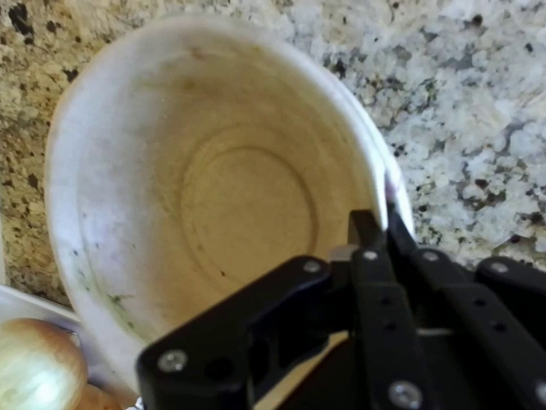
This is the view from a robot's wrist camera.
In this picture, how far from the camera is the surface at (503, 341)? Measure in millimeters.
Depth: 80 millimeters.
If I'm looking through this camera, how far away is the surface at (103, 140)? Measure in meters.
Estimated at 0.212 meters.
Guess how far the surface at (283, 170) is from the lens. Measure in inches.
The surface at (283, 170) sits about 8.8 inches away.
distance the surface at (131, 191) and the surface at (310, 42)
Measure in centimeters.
Somewhere around 12.8 centimeters.
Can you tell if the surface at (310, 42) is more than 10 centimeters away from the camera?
yes
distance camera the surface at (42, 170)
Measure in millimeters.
Estimated at 338 millimeters.
